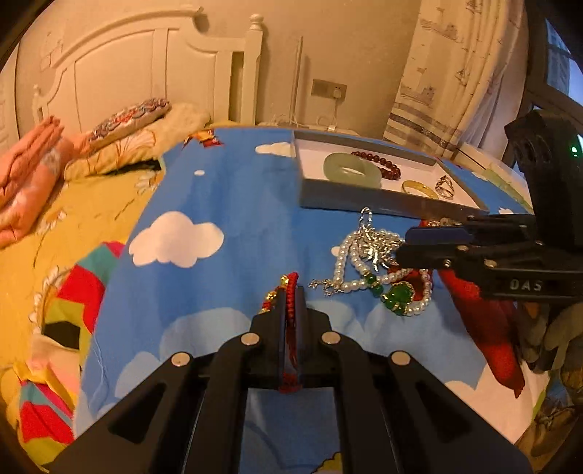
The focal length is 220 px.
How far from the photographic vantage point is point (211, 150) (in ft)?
0.991

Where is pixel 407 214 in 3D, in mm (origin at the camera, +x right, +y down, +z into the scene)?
(136, -29, 235)

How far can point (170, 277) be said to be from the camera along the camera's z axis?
0.457 ft

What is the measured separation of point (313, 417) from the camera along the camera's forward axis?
0.092 metres

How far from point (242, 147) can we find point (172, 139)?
1.565 ft

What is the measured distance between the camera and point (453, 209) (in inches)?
9.05

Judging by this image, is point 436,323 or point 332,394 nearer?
point 332,394

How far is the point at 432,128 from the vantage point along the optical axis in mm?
725

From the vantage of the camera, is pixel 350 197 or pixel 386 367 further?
pixel 350 197

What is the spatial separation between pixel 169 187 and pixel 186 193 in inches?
1.22

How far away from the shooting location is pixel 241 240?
0.591 ft

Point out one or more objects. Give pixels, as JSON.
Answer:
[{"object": "red cord bracelet", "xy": [291, 287]}]

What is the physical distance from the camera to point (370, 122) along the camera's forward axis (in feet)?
3.458

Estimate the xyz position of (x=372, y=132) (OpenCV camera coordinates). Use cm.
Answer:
(45.4, -59.6, 109.6)

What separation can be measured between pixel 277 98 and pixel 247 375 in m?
1.141

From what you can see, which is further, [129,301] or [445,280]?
[445,280]

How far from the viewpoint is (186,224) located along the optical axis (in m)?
0.179

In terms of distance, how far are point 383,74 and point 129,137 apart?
3.915 ft
